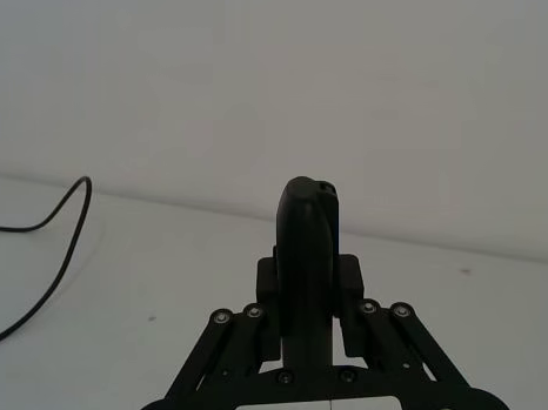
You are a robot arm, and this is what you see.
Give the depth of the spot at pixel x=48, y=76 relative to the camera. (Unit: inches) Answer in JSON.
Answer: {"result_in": 23}
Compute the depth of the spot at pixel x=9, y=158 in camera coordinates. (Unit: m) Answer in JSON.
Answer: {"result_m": 0.67}
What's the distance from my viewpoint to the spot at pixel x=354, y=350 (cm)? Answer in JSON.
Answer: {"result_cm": 15}
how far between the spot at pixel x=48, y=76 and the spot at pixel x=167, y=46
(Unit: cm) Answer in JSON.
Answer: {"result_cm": 18}
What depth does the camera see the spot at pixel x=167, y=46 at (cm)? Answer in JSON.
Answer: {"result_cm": 52}
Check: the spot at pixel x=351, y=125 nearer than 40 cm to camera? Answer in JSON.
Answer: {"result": false}
